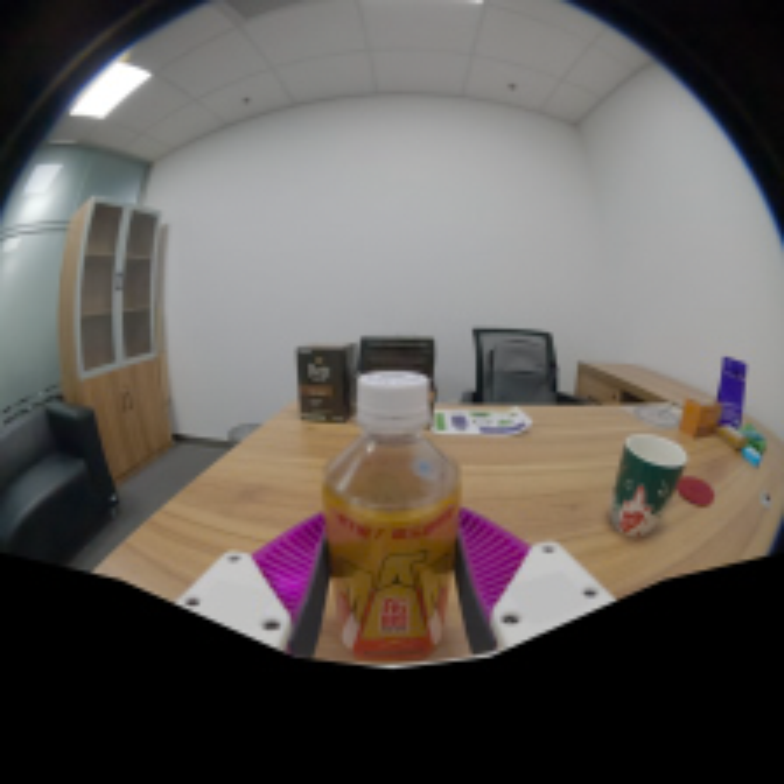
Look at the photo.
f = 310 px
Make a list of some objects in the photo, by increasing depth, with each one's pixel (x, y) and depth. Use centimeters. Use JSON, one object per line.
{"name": "black box", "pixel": [327, 376], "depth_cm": 56.2}
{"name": "wooden cabinet", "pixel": [596, 383], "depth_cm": 121.0}
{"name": "black mesh office chair", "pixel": [512, 365], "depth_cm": 125.9}

